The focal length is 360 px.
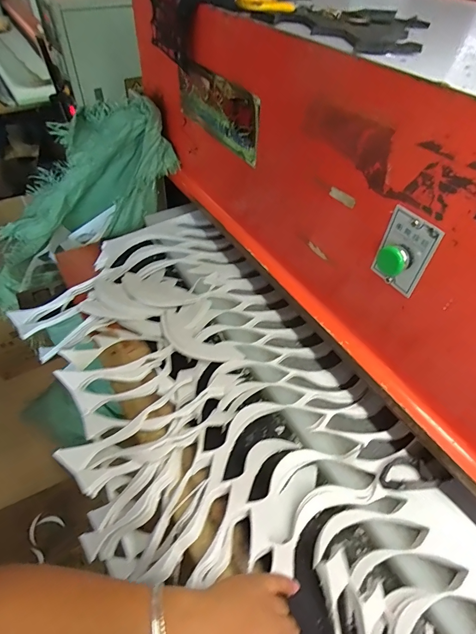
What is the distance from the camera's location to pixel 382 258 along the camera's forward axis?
0.413m

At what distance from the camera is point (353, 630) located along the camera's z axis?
40.6 cm

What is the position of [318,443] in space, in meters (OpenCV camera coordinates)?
(0.114, 0.180, 0.520)

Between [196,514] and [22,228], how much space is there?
74.7 cm

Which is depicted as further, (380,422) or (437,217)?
(380,422)

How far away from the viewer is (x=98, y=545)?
17.35 inches

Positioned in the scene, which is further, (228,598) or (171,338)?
(171,338)

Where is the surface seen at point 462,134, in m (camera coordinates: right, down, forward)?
(0.192, -0.155, 0.310)

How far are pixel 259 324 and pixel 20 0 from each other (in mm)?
1640

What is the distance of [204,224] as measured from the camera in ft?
2.787

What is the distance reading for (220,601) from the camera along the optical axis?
332 millimetres

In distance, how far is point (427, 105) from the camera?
329mm

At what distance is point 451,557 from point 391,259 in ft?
1.142

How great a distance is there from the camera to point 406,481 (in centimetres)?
46.7

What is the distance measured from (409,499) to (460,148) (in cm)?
40.6

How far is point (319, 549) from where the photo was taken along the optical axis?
0.438 meters

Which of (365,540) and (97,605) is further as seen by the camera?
(365,540)

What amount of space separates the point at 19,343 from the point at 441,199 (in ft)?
5.279

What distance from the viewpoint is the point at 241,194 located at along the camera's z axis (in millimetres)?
825

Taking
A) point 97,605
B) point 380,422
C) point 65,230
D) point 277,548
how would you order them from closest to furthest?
1. point 97,605
2. point 277,548
3. point 380,422
4. point 65,230

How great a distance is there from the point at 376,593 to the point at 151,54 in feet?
3.299

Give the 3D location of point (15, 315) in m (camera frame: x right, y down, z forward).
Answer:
(-0.430, -0.002, 0.691)

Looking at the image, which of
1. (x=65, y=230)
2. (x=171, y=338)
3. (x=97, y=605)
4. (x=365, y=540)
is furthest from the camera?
(x=65, y=230)
